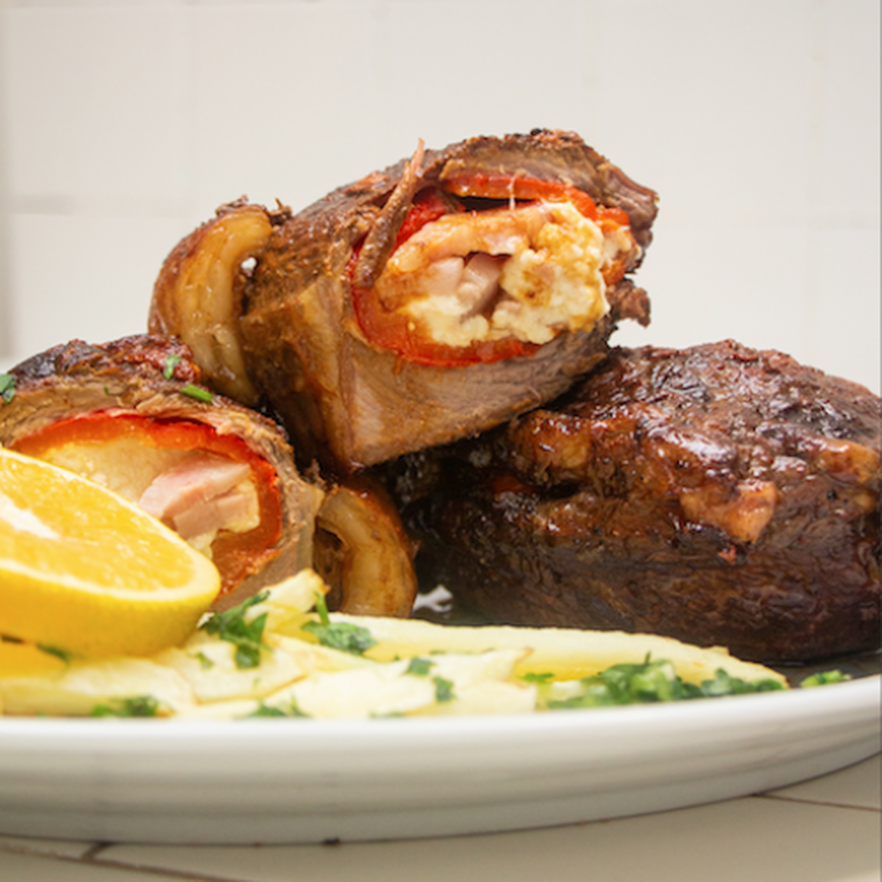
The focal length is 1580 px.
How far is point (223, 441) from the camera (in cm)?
34.0
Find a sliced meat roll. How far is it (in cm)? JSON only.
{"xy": [426, 293], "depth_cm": 33.8}
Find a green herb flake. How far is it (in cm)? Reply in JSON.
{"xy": [240, 630], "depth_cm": 28.4}
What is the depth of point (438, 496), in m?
0.387
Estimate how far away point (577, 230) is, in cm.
34.4
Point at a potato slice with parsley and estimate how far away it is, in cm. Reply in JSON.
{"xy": [556, 650], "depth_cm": 29.1}
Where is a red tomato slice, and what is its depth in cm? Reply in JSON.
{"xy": [429, 212], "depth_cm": 35.0}
